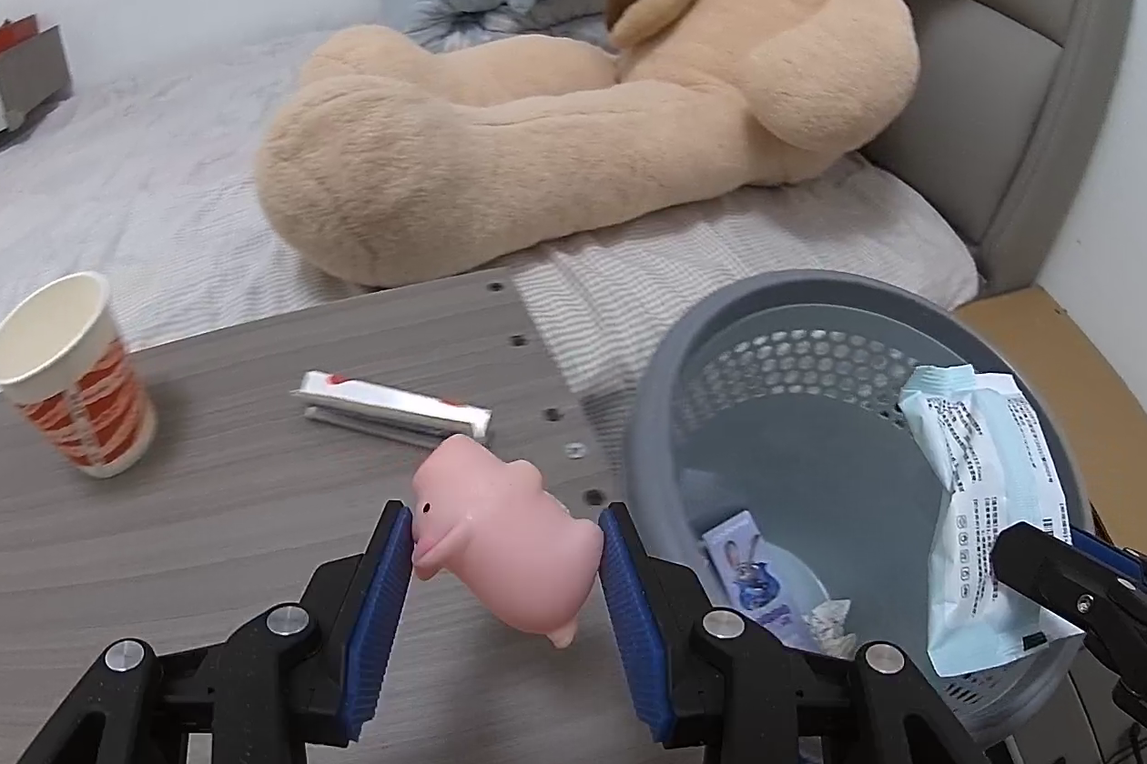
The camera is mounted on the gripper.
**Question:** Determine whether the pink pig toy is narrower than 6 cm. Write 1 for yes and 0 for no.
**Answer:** 1

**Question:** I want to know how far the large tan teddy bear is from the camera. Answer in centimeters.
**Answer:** It's 36.0 cm away.

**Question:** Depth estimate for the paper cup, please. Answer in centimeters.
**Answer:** Roughly 16.6 cm.

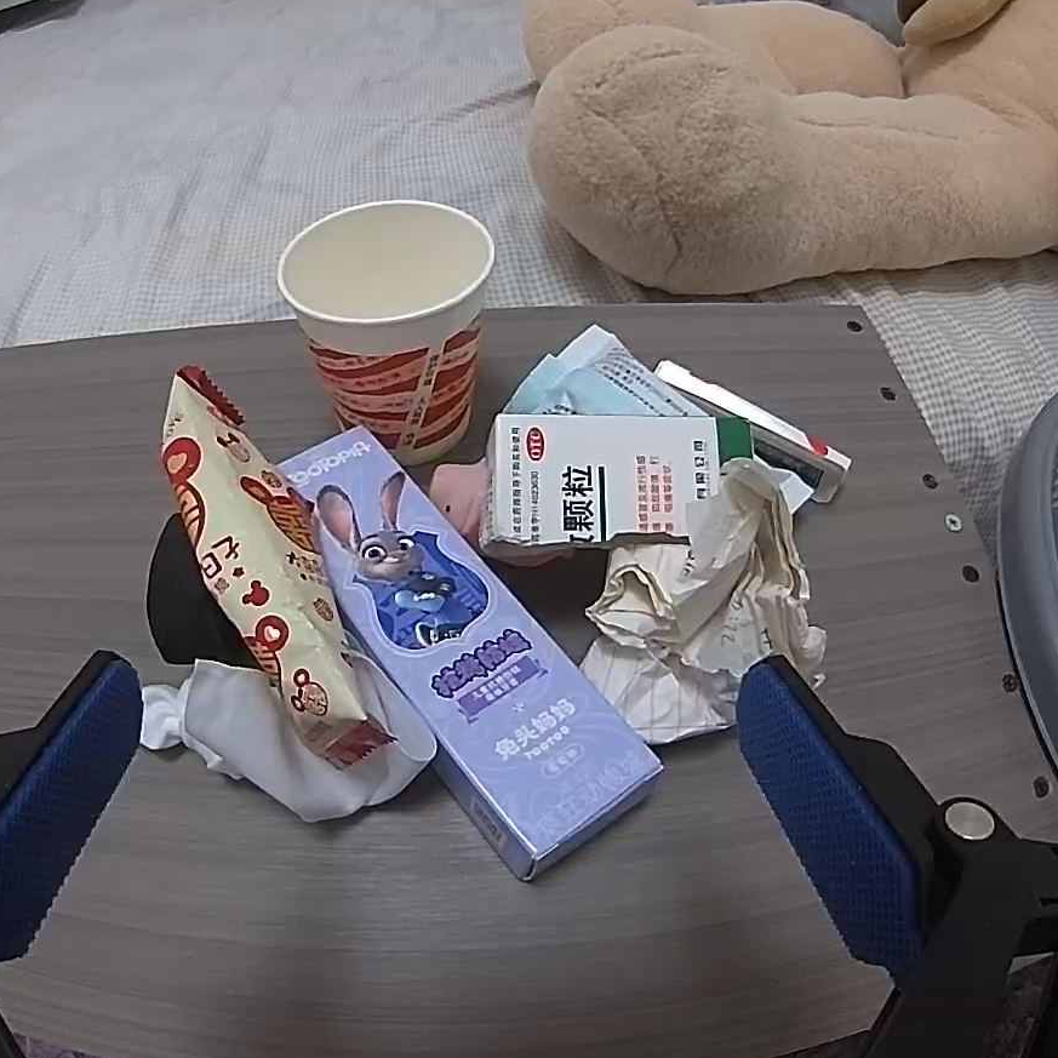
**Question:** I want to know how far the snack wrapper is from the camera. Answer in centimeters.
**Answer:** It's 18.6 cm away.

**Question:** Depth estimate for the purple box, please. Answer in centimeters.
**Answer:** Roughly 17.8 cm.

